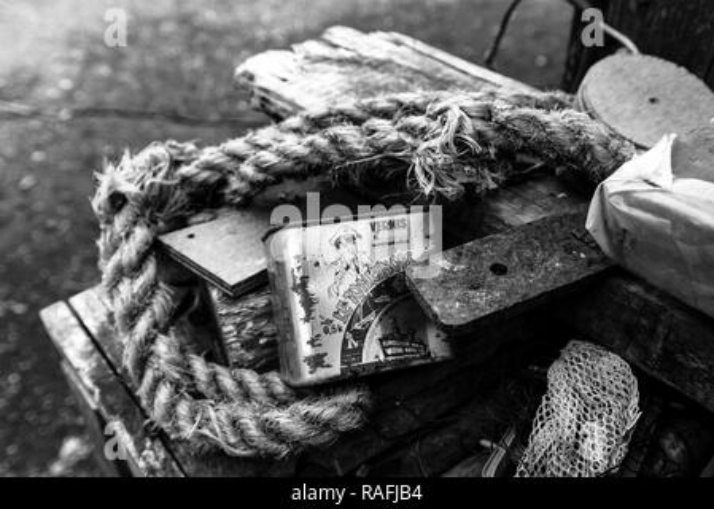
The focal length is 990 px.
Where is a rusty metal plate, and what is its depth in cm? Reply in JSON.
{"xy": [506, 272], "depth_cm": 75.7}
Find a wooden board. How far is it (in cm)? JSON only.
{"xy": [357, 72], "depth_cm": 106.2}
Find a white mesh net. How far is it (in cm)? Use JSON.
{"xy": [582, 415], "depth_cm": 76.0}
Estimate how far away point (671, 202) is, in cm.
70.4
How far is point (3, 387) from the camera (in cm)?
140.0
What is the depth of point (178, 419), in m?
0.813
